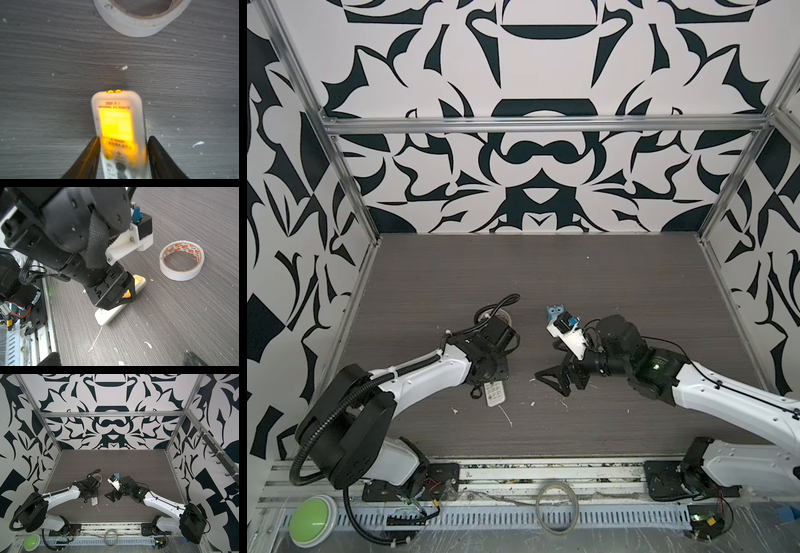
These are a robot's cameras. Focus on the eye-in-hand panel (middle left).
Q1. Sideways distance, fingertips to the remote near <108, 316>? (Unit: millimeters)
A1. Left by 28 mm.

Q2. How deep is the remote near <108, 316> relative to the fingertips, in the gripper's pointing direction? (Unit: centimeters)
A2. 15.8 cm.

